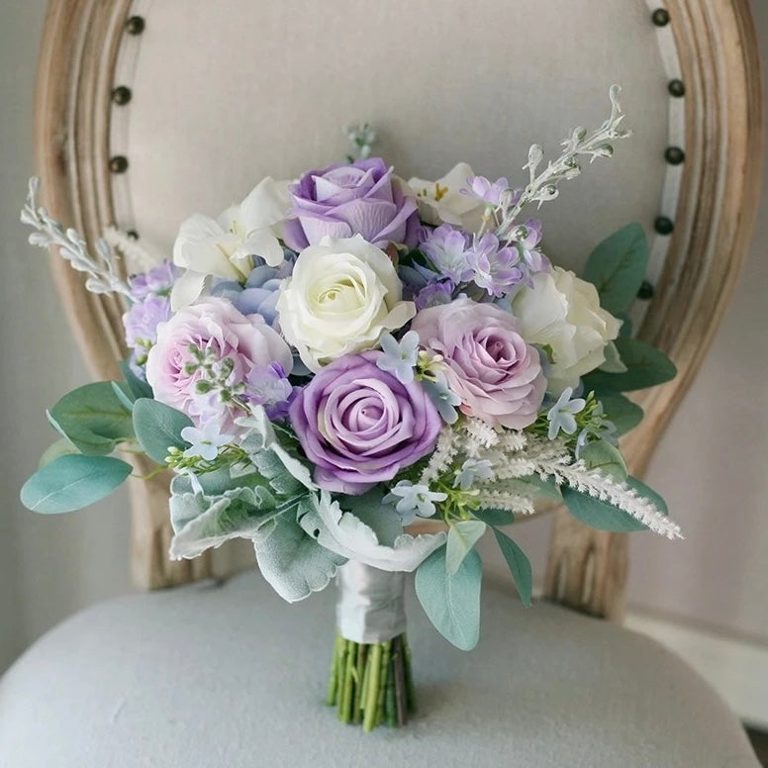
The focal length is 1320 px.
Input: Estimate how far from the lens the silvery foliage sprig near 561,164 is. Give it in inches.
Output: 27.6 in
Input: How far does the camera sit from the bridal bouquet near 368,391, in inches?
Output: 27.0 in
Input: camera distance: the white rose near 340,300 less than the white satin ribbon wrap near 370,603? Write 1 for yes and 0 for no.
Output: 1
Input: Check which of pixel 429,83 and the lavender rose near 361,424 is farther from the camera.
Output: pixel 429,83
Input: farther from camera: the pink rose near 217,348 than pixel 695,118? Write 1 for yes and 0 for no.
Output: 0
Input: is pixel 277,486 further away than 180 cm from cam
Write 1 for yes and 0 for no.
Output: 0
